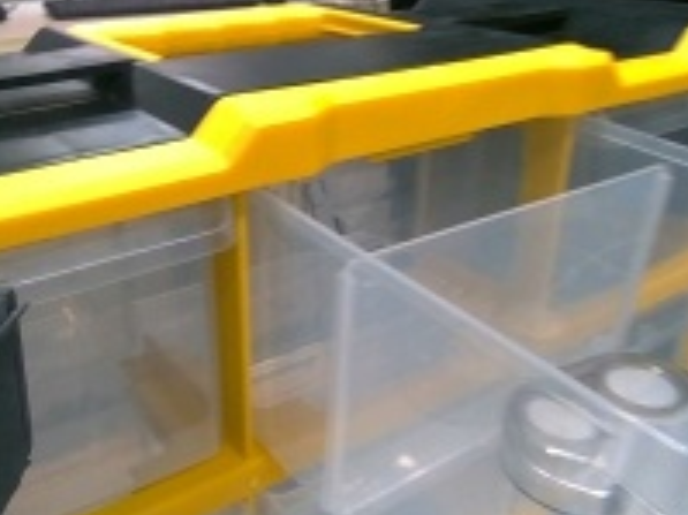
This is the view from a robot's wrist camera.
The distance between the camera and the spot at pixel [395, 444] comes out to 6.3 inches.
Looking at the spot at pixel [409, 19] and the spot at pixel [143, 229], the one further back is the spot at pixel [409, 19].
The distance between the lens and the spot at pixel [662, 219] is 8.9 inches.
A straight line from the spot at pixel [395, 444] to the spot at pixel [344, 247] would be 1.7 inches long.
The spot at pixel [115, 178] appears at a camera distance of 5.8 inches.
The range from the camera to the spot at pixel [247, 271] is 7.2 inches.
